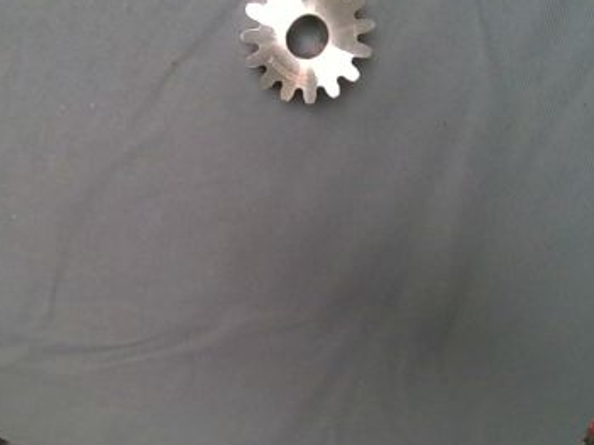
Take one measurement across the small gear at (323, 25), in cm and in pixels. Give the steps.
Real span ≈ 5.1 cm
Edge pixels: (256, 67), (364, 0)
Span in pixels = sqrt((364 - 256)^2 + (67 - 0)^2) = 127 px
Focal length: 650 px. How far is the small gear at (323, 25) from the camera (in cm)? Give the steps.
Distance = focal length * real span / span in pixels = 650 * 5.1 / 127 = 26.1 cm
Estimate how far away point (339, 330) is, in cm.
33.7
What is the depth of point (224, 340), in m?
0.340
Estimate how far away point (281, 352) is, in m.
0.342
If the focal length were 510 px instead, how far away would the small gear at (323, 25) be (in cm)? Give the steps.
Distance = focal length * real span / span in pixels = 510 * 5.1 / 127 = 20.5 cm
